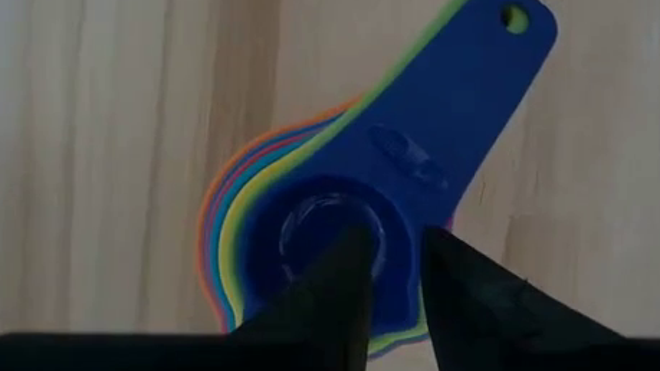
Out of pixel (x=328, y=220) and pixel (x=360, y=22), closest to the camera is pixel (x=328, y=220).
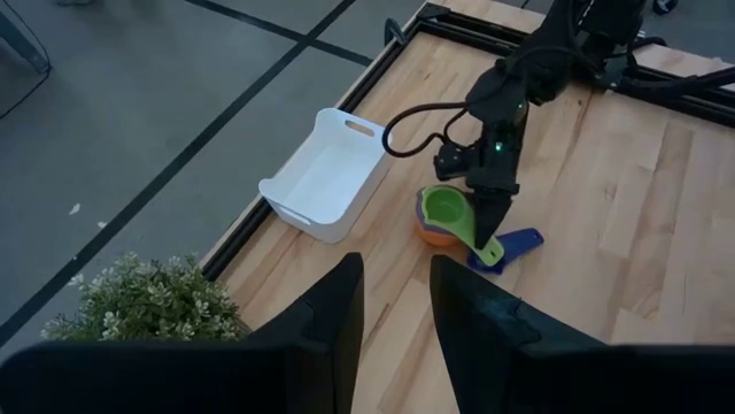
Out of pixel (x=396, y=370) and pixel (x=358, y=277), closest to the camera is pixel (x=358, y=277).
